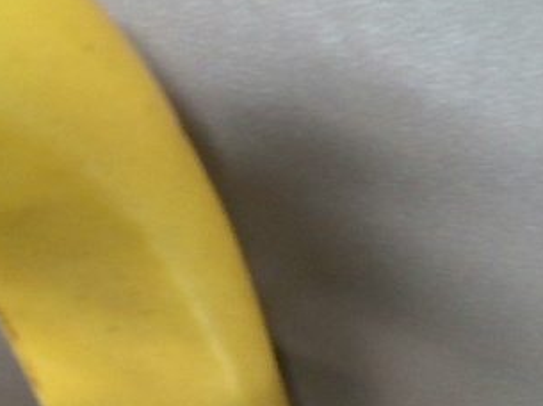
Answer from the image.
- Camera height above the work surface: 13 cm
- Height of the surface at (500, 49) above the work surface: 0 cm
